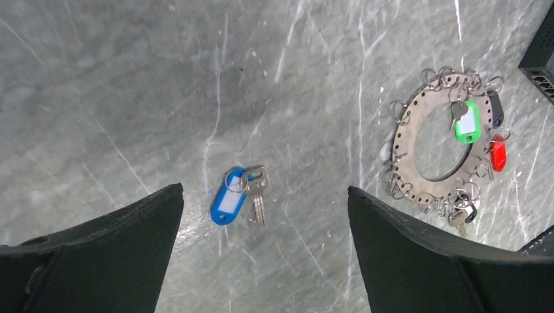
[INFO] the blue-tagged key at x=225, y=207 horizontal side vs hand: left
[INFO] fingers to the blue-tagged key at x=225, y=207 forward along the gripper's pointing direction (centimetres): 3.1
